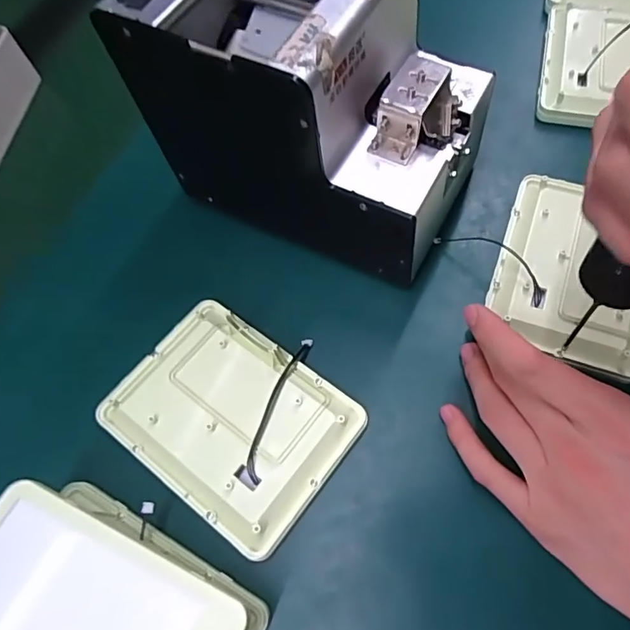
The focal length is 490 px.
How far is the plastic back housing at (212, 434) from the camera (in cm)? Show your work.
Edges: (145, 356), (310, 503)
Real size ≈ 13.0 cm
Apparent size = sqrt((310 - 145)^2 + (503 - 356)^2) = 221 px
Depth = focal length * real size / apparent size = 490 * 13.0 / 221 = 28.8 cm
